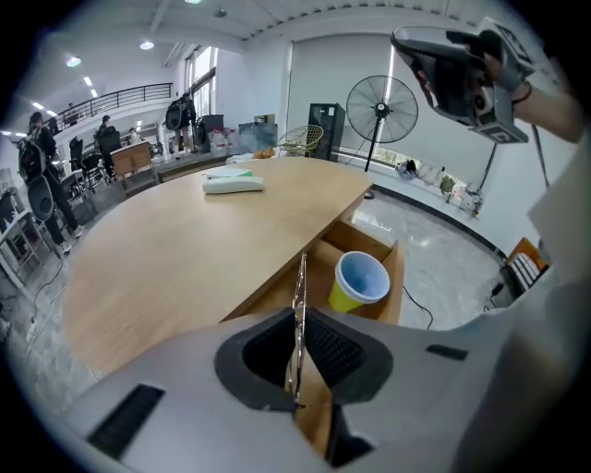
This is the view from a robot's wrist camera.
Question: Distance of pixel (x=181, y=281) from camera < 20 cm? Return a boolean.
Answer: True

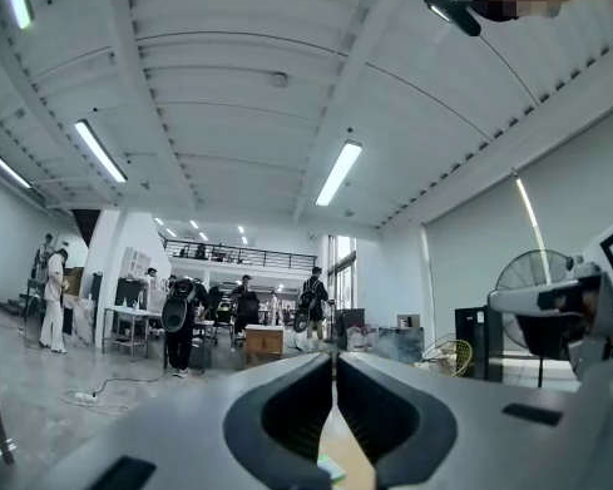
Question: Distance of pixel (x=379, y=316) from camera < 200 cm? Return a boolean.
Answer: False

